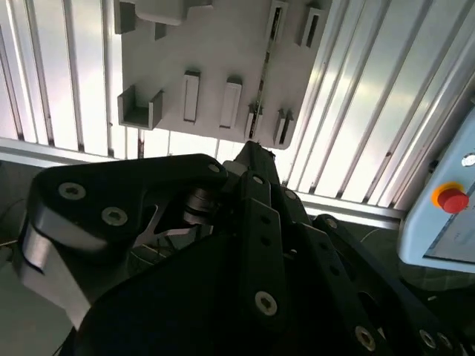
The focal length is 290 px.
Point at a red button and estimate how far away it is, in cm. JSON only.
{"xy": [453, 199], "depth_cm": 34.0}
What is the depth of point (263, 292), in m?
0.066
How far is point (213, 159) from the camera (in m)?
0.118
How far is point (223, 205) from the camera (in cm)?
11.4
